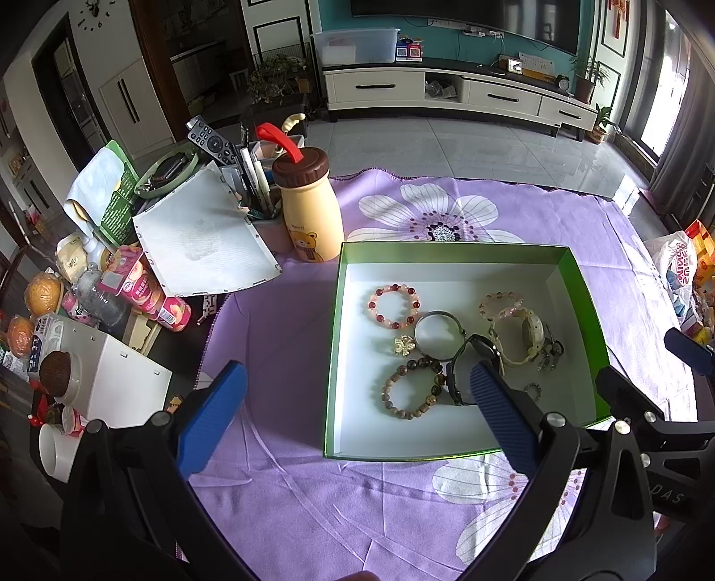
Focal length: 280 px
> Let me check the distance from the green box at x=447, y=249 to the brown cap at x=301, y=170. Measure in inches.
About 6.8 in.
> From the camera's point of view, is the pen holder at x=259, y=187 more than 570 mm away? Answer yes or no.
No.
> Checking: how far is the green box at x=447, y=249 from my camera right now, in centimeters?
About 28.2 cm.
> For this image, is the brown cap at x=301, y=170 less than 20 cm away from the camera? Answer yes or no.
No.
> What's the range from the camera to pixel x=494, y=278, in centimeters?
About 31.6 cm.
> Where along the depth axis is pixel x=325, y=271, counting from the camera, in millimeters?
About 354 mm.
